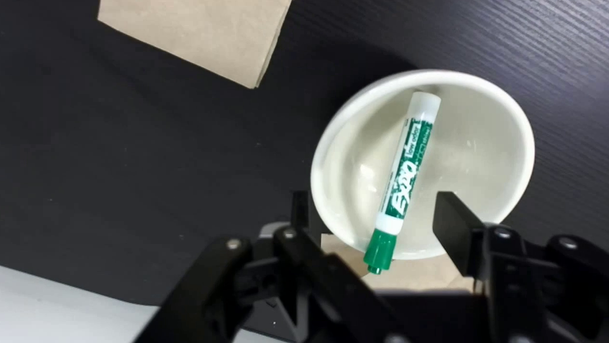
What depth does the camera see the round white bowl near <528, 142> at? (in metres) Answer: 0.201
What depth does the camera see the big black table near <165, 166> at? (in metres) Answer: 0.271
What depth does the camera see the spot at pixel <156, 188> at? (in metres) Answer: 0.281
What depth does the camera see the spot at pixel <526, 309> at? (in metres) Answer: 0.079
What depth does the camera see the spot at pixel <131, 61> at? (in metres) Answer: 0.230
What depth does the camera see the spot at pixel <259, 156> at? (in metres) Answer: 0.267
